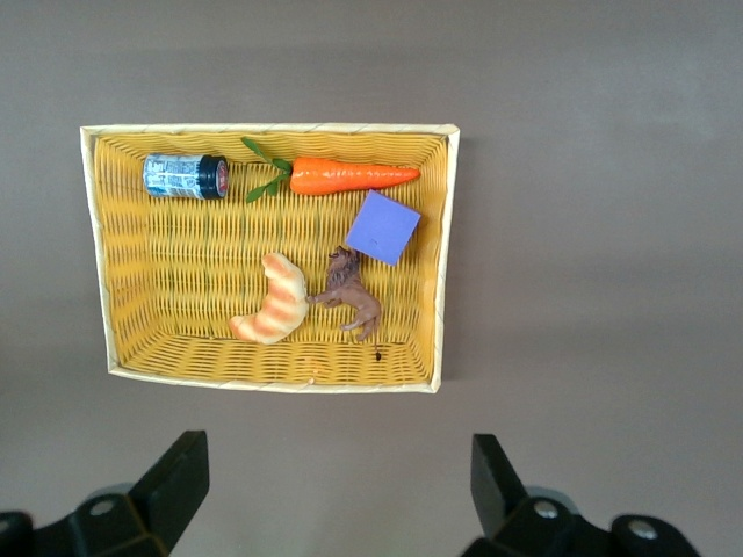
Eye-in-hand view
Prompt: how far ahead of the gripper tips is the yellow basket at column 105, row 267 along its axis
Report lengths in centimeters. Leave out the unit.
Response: 34.0

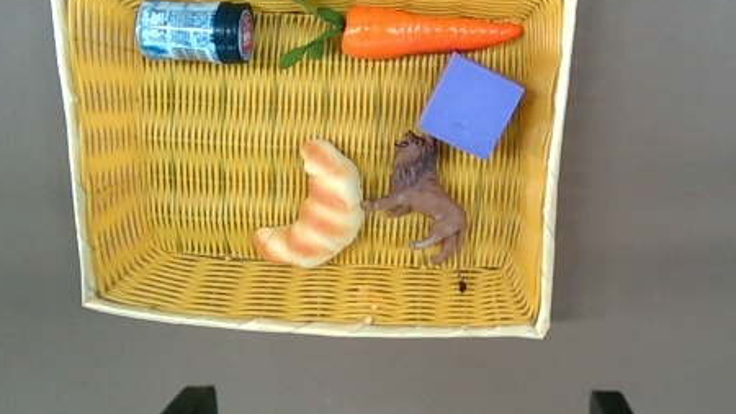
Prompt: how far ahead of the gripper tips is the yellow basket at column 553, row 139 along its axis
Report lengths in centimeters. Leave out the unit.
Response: 31.5

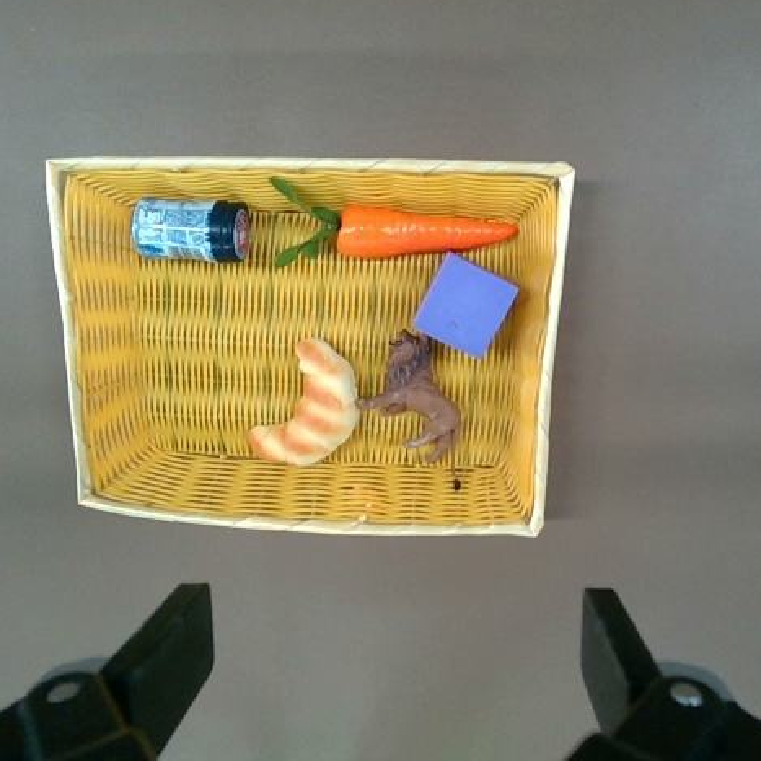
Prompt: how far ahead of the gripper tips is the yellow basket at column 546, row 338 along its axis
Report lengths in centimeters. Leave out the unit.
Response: 31.5

